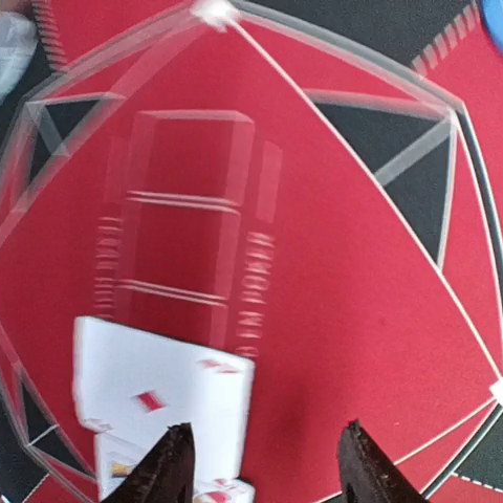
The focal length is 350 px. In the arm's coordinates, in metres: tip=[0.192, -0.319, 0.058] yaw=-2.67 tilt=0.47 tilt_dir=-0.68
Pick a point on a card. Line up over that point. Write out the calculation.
Card: at (144, 383)
Going straight down, the gripper lands at: (287, 393)
Error right in the image ~ -0.064 m
Error up in the image ~ -0.002 m
Image right, in the arm's axes = (cos(yaw), sin(yaw)) = (cos(-2.67), sin(-2.67)) = (-0.891, -0.454)
Image up, in the arm's axes = (-sin(yaw), cos(yaw)) = (0.454, -0.891)
Move = error right * image right + error up * image up = -0.064 * (-0.891, -0.454) + (-0.002) * (0.454, -0.891) = (0.056, 0.031) m
New position = tip + move = (0.192, -0.319) + (0.056, 0.031) = (0.248, -0.288) m
Distance to move = sqrt(0.056**2 + 0.031**2) = 0.064 m
Lined up before moving (within 0.02 m)? 0.064 >= 0.02, so no
